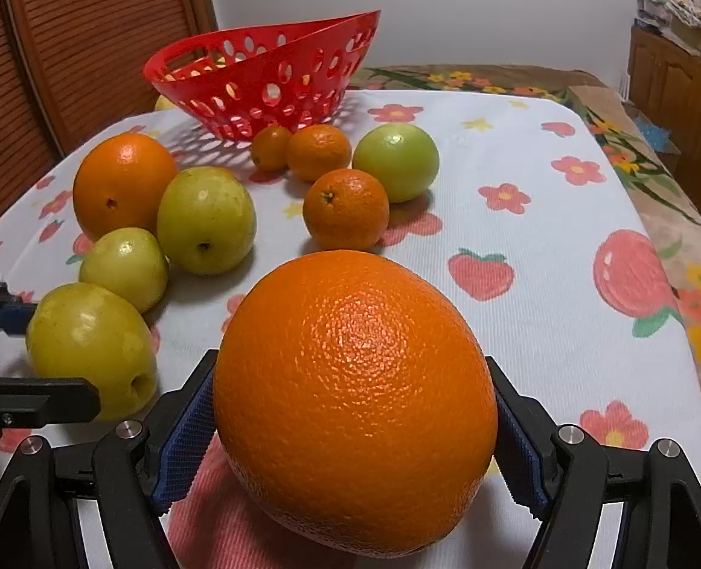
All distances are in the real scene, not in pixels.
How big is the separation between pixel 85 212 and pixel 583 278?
288 millimetres

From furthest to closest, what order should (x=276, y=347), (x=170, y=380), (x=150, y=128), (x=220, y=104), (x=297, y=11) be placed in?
(x=297, y=11) > (x=150, y=128) > (x=220, y=104) > (x=170, y=380) > (x=276, y=347)

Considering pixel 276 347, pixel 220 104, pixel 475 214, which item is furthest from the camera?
pixel 220 104

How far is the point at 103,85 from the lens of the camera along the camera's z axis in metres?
0.77

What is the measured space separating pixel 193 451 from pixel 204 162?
29.6cm

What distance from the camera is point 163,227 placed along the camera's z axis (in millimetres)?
174

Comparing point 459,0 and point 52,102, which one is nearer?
point 52,102

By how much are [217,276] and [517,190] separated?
20.0 cm

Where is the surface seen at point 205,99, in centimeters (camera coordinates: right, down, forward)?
(-11.5, -14.4, 25.0)

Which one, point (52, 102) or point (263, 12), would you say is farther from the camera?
point (263, 12)

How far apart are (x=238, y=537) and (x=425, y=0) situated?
2.23m

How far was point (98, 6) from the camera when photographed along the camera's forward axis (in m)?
0.64

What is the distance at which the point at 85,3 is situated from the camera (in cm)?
59.1

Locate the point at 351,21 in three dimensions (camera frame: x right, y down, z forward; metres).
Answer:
(0.001, -0.193, 0.224)

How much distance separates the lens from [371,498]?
0.06 metres

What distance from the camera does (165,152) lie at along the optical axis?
207 mm

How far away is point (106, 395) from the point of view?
0.12 meters

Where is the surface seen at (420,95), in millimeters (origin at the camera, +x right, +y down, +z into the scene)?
(78, -208, 368)

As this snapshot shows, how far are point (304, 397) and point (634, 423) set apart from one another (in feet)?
0.45

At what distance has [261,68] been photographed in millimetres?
228

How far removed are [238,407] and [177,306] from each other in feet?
0.46

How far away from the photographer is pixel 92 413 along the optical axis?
0.11 m

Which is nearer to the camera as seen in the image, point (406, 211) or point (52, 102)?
point (406, 211)
